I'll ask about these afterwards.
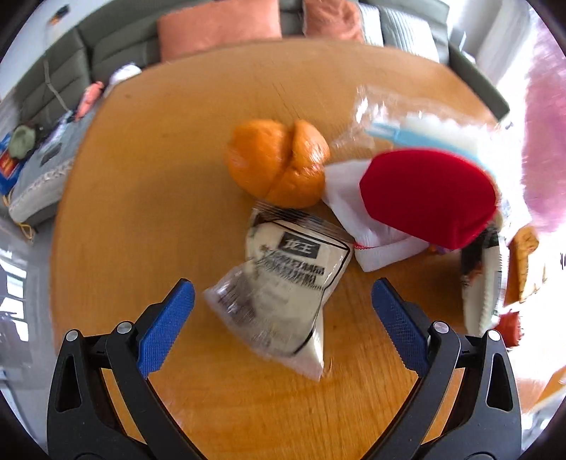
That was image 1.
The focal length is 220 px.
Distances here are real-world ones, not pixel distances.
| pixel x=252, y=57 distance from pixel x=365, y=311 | 37 cm. |
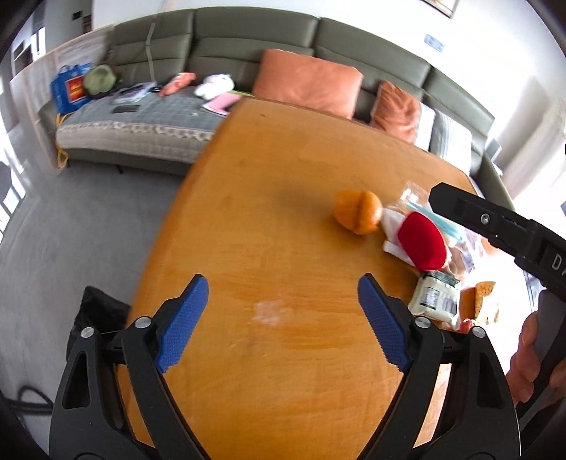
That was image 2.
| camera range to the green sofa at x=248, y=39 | 93 cm. |
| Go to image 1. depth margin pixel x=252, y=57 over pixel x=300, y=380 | 15 cm. |
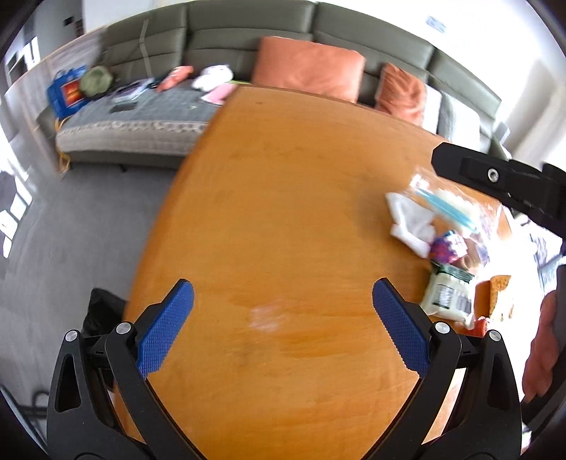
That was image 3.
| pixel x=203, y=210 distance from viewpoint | 25 cm. |
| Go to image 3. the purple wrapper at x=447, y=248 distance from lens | 23 cm. |
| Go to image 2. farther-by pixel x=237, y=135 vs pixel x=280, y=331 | 17 cm. |
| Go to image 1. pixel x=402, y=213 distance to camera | 11 cm. |
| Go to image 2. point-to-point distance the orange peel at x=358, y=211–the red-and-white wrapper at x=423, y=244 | 10 cm. |
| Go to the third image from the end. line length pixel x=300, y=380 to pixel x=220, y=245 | 11 cm. |
